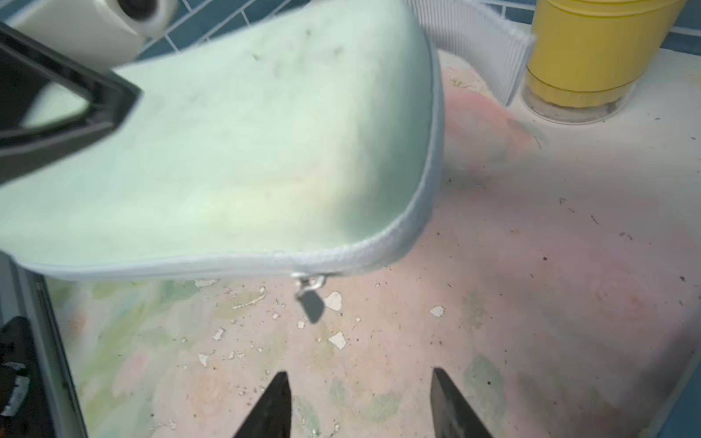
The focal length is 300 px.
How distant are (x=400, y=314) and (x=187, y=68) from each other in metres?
0.243

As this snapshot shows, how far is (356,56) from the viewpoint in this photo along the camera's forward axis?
0.263 ft

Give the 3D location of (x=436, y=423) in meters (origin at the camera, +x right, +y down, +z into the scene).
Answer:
(0.024, 0.053, 0.084)

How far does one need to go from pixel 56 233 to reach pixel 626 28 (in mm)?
388

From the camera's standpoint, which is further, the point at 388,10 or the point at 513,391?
the point at 513,391

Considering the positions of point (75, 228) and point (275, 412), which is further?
point (75, 228)

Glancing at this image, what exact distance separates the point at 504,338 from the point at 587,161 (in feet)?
0.648

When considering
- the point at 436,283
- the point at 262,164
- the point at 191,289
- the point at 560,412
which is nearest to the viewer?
the point at 262,164

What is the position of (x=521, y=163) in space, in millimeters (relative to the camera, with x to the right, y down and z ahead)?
(188, -57, 324)

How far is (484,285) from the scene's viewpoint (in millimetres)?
273

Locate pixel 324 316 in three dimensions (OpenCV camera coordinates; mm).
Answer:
(-26, 91, 298)

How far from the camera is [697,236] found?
250 millimetres

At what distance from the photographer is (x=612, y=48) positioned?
25.6cm

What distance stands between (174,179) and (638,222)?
1.178ft

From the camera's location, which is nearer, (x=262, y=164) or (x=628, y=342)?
(x=262, y=164)

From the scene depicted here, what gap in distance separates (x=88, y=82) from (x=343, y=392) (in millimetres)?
257

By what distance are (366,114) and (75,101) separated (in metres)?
0.112

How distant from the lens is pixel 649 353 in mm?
221

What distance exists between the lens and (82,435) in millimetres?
302

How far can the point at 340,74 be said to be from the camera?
0.079 meters

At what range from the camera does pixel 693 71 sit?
1.068 ft

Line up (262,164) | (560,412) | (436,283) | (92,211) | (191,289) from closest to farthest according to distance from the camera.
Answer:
(262,164), (92,211), (560,412), (436,283), (191,289)

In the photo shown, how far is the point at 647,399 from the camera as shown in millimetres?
209
